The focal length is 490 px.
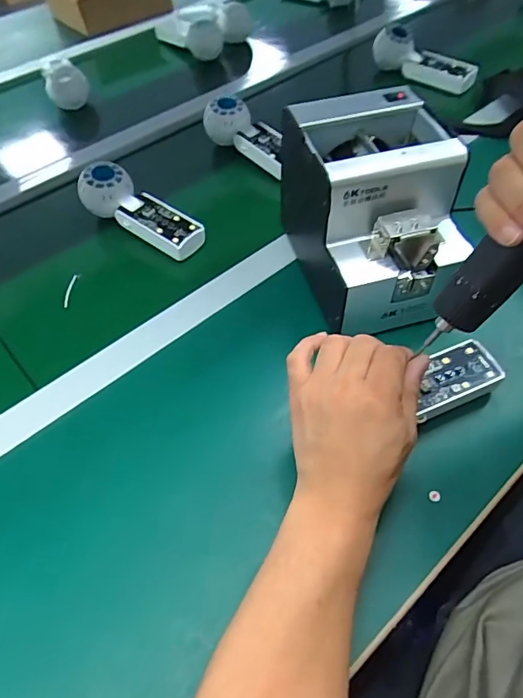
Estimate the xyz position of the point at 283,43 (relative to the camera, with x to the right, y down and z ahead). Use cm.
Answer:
(5.6, -78.0, 124.5)

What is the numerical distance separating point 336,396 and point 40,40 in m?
1.048

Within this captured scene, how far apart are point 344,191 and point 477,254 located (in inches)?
5.57

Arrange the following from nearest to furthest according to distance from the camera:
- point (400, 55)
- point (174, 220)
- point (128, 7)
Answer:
point (174, 220), point (400, 55), point (128, 7)

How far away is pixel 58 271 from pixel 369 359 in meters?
0.450

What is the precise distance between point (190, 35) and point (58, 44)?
1.145 feet

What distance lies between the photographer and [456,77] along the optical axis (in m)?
0.790

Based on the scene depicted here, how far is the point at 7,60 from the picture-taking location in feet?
3.251

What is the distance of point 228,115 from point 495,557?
623 mm

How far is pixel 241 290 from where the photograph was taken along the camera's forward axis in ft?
1.731

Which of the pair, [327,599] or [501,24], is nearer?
[327,599]

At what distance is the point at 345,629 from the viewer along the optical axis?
10.83 inches

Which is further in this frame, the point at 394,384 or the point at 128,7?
the point at 128,7

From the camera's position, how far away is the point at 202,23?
2.935ft

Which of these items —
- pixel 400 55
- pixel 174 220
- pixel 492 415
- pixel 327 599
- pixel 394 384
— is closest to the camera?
pixel 327 599

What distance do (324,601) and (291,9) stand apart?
1.238m

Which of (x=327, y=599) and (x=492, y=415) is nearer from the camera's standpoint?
(x=327, y=599)

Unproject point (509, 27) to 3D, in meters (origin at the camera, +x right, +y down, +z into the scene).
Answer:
(0.555, -0.719, 1.093)

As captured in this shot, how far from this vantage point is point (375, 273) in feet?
1.375

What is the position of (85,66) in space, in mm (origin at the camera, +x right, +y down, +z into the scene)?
(-322, -516, 893)

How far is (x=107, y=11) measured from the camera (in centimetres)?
106.1

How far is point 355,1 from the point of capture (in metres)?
1.181

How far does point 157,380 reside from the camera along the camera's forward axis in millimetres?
446
